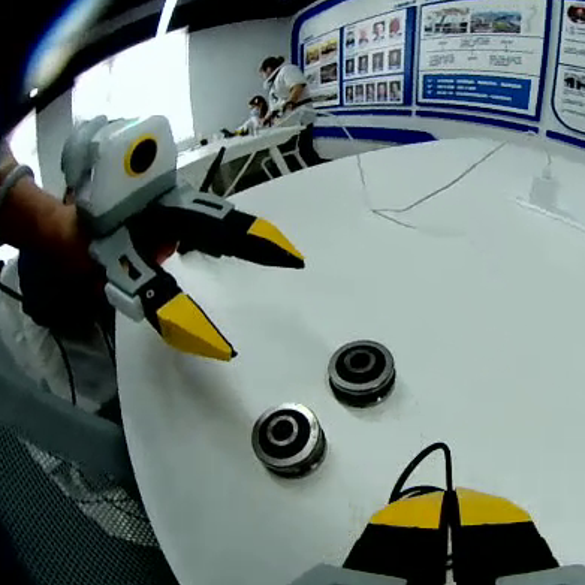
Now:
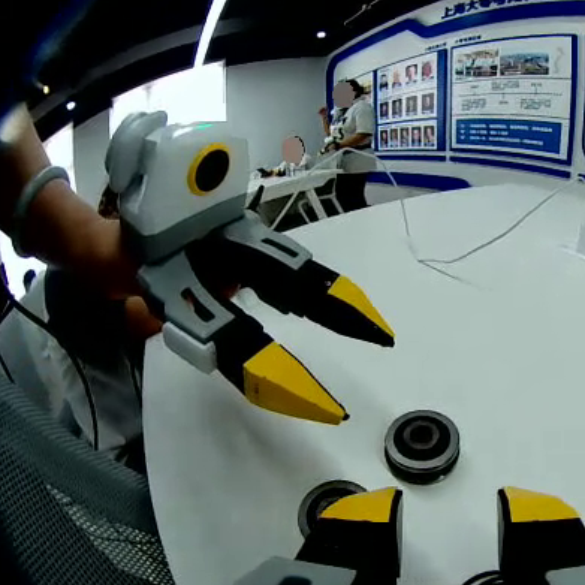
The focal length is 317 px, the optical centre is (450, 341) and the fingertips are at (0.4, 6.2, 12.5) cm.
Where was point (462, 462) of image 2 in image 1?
[398, 386]
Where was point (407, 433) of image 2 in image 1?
[347, 359]
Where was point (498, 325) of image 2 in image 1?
[442, 267]
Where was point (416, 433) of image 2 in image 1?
[355, 359]
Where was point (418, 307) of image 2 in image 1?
[367, 251]
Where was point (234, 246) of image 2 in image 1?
[171, 209]
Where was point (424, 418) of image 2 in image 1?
[363, 347]
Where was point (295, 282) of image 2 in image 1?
[222, 229]
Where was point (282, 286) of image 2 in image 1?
[212, 234]
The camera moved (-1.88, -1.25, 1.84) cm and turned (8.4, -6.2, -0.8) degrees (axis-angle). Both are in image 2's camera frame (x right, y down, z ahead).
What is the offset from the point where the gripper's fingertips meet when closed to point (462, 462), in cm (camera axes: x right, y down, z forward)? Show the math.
Match in image 1: (398, 386)
Lens distortion: small
With the camera's turn undone = (398, 386) rotated by (-8.4, 6.2, 0.8) degrees = (431, 433)
Shift in x = 431 - 462 = -31 px
Pixels from centre = 431 - 450 = -19 px
Depth = (focal length * move right - pixels from centre * move ahead) / shift = (317 * (-1.88) - (-19) * 1.84) / (-31) = (-595.96 - (-34.96)) / (-31) = -561 / (-31) = 18.1 cm
Right of the camera: about 0.8 cm
Down from the camera: about 7.3 cm
From the fingertips = (right, down, depth) - fingertips = (0.8, 7.3, 18.1) - (0.4, 6.2, 12.5) = (0.4, 1.1, 5.6) cm
Would the fingertips close on that exact spot? no
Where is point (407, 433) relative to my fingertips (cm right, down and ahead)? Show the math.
Match in image 1: (347, 359)
Lens distortion: too large to triangulate
Estimated depth: about 16.7 cm
Right of the camera: about -2.3 cm
Down from the camera: about 5.0 cm
From the fingertips = (right, down, depth) - fingertips = (-2.3, 5.0, 16.7) - (0.4, 6.2, 12.5) = (-2.7, -1.2, 4.2) cm
Would the fingertips close on that exact spot? no
